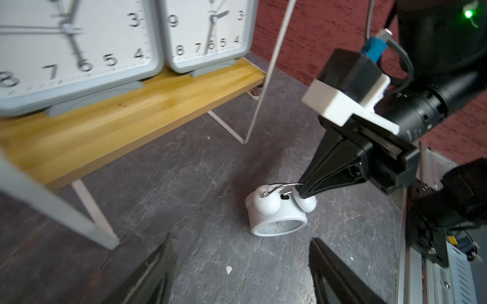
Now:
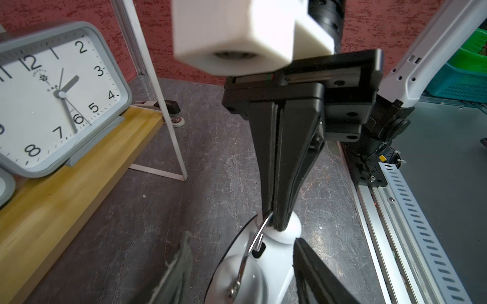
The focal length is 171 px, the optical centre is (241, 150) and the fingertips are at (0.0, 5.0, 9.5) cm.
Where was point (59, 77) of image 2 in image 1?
[219, 5]
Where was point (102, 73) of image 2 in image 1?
[240, 19]
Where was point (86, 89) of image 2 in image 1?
[227, 25]
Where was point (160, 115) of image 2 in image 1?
[263, 75]
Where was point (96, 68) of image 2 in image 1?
[239, 12]
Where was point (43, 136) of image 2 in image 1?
[189, 44]
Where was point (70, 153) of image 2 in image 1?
[196, 67]
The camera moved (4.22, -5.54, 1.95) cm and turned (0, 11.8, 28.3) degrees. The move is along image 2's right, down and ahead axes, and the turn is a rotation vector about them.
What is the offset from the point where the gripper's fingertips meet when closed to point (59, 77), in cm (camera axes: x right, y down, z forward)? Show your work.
In image 1: (219, 5)
Lens distortion: small, but non-square pixels can throw off triangulation
Depth by eye ≈ 17.8 cm
Right of the camera ≈ -19.1 cm
Down from the camera ≈ -7.1 cm
Offset = (right, down, depth) − fingertips = (-19.1, -7.1, 17.8) − (0.0, 5.0, 9.5) = (-19.1, -12.1, 8.3) cm
If I closed now, would that point be between the fingertips? no
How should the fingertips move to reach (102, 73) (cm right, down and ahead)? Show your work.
In image 1: (240, 19)
Lens distortion: small, but non-square pixels can throw off triangulation
Depth by eye ≈ 21.7 cm
Right of the camera ≈ -17.8 cm
Down from the camera ≈ -9.2 cm
Offset = (right, down, depth) − fingertips = (-17.8, -9.2, 21.7) − (0.0, 5.0, 9.5) = (-17.8, -14.2, 12.2) cm
If I closed now, would that point be between the fingertips? no
